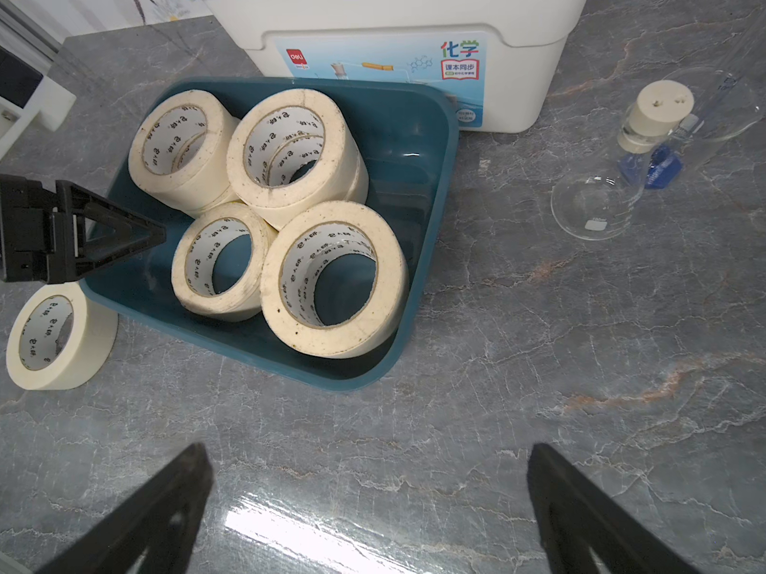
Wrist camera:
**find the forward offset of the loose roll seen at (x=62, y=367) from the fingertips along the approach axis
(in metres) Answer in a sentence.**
Projected onto the approach axis, the distance from the fingertips to the loose roll seen at (x=62, y=367) comes to 0.208 metres.

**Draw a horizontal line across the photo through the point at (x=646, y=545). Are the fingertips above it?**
Yes.

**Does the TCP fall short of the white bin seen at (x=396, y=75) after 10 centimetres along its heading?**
Yes

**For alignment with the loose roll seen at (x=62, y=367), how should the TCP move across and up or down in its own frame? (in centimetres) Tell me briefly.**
Go 33.0 centimetres to the left and 14.8 centimetres down.

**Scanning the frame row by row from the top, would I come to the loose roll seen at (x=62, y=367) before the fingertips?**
Yes.

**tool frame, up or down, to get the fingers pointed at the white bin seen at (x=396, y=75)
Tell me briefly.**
It's up.

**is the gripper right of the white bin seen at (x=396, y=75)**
No

